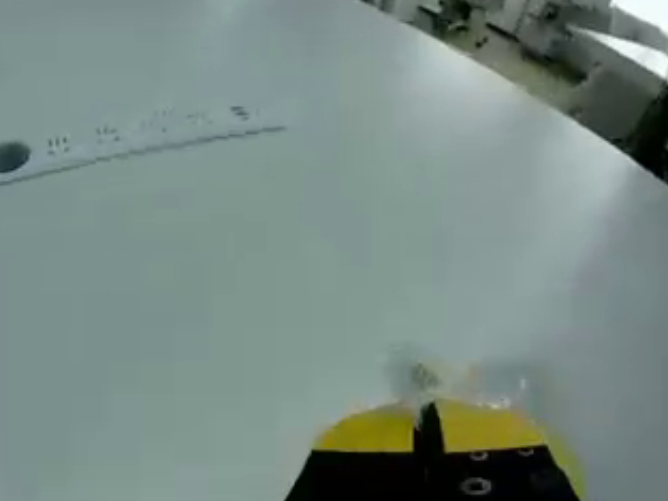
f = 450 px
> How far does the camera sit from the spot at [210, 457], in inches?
7.2 inches
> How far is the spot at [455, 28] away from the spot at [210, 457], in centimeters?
466.6 centimeters
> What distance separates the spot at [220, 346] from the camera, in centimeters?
22.6 centimeters
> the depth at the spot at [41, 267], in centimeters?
22.9 centimeters
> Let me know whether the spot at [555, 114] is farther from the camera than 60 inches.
No
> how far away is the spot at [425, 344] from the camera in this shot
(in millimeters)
251 millimeters
